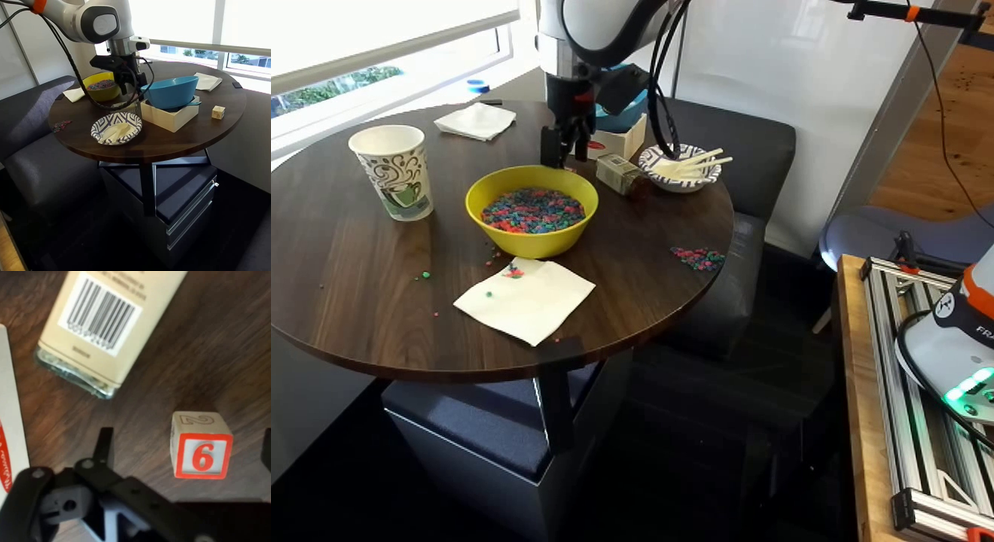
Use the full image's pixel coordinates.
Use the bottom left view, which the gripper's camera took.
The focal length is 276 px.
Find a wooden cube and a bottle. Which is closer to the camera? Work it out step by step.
Wooden cube: at (203, 456), depth: about 15.5 cm
Bottle: at (103, 327), depth: about 11.7 cm
Comparison: 11.7 < 15.5
Closer to the camera: bottle
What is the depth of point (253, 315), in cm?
15.5
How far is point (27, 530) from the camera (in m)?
0.08
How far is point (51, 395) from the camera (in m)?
0.17
